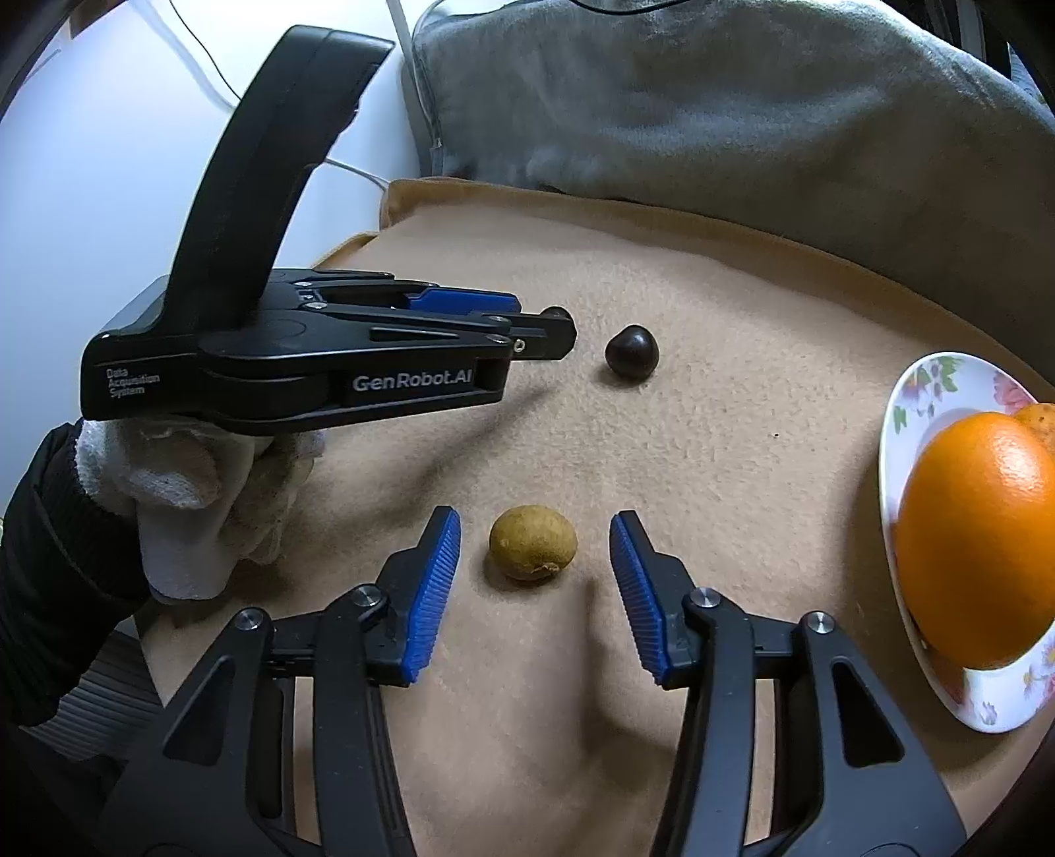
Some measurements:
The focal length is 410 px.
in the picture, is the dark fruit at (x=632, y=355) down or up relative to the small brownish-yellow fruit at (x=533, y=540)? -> up
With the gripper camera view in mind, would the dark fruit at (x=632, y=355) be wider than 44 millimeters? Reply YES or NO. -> NO
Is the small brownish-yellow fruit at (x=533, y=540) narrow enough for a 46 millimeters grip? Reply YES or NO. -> YES
